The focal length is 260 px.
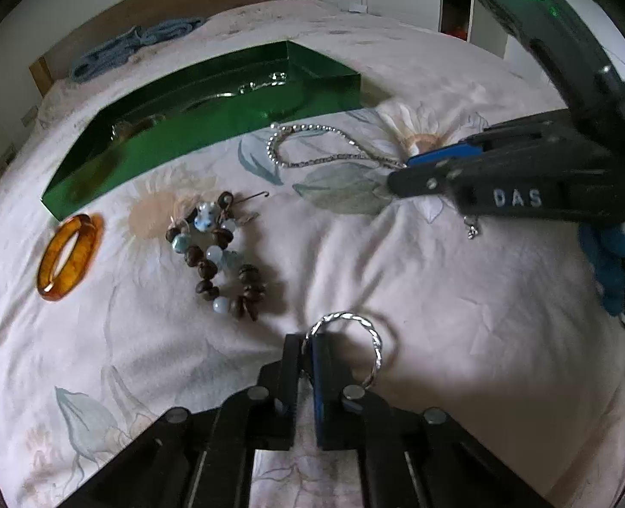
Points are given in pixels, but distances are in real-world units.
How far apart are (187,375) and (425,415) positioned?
0.088 m

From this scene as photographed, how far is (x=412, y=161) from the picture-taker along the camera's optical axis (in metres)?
0.144

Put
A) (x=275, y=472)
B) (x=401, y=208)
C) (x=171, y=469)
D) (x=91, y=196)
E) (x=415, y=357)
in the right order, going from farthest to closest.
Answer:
(x=91, y=196), (x=401, y=208), (x=415, y=357), (x=275, y=472), (x=171, y=469)

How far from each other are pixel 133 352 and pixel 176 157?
0.143 metres

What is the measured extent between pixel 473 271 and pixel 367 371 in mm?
67

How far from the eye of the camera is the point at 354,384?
0.076 metres

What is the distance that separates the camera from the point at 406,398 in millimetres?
80

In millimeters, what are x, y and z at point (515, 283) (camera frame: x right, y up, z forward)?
(100, -12, 101)

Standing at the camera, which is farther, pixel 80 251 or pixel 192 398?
pixel 80 251

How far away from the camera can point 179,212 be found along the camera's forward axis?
0.445 feet

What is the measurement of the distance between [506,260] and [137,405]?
7.42 inches

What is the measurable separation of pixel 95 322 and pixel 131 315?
30 millimetres

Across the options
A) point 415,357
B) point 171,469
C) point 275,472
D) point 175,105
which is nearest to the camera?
point 171,469

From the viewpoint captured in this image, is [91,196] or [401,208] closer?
[401,208]

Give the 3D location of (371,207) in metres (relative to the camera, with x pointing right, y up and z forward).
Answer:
(0.029, 0.023, 0.128)

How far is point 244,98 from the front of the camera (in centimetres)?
15.9

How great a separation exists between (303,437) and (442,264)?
3.59 inches

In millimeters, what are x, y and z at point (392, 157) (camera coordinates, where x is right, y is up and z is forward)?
(49, 60, 150)

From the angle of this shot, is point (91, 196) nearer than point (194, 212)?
No

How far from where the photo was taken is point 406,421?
0.062m

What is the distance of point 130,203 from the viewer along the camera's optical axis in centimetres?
14.8

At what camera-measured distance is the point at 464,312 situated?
0.316 feet

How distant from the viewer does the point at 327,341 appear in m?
0.092
